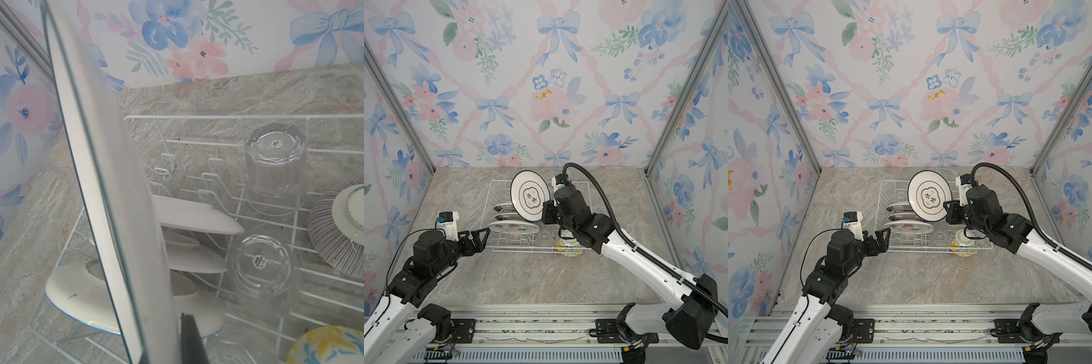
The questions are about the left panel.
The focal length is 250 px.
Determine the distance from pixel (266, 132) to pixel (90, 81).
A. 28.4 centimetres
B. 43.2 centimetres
A
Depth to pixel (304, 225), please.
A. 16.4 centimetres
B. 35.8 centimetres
B
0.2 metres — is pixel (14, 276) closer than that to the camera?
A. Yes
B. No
B
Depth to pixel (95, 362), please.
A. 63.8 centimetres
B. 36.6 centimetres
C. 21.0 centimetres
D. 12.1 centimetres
B
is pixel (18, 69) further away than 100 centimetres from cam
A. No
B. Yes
A
